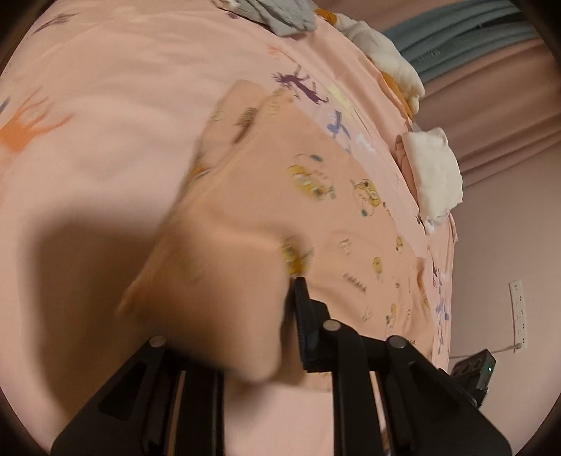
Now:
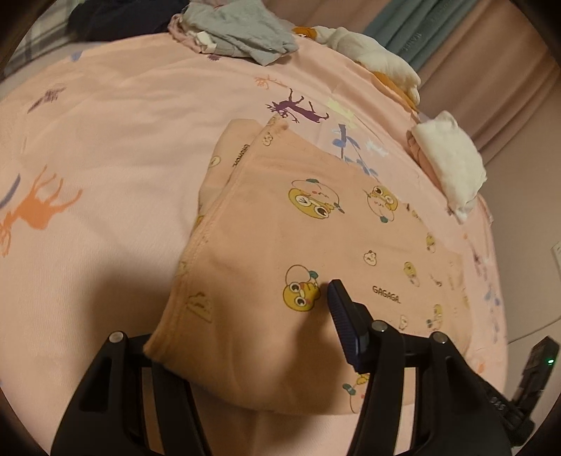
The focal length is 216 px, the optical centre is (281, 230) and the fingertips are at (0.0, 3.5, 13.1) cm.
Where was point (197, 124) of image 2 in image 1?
[203, 76]
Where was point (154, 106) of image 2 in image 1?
[163, 48]
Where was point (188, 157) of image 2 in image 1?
[188, 106]
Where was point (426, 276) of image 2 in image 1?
[389, 275]
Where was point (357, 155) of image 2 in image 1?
[347, 144]
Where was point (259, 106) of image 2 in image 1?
[265, 73]
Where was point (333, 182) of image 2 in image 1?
[330, 165]
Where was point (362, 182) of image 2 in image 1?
[353, 172]
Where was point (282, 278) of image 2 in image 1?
[270, 248]
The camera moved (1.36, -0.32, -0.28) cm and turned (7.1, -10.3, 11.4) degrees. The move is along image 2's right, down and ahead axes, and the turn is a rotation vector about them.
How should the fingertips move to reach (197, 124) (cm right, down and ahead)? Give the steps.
Same point in image 1: (203, 76)
Lens distortion: too large to triangulate
Depth by eye: about 16.0 cm
Right of the camera: about -7.2 cm
Down from the camera: about -9.1 cm
From the fingertips = (right, down, depth) - fingertips = (-7.2, -9.1, 16.0) - (0.0, 3.5, 13.1) = (-7.2, -12.6, 2.9) cm
Would the fingertips close on that exact spot? no
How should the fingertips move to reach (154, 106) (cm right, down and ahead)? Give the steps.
Same point in image 1: (163, 48)
Lens distortion: too large to triangulate
Depth by eye: about 14.7 cm
Right of the camera: about -11.6 cm
Down from the camera: about -11.3 cm
From the fingertips = (right, down, depth) - fingertips = (-11.6, -11.3, 14.7) - (0.0, 3.5, 13.1) = (-11.6, -14.8, 1.6) cm
Would the fingertips close on that exact spot? no
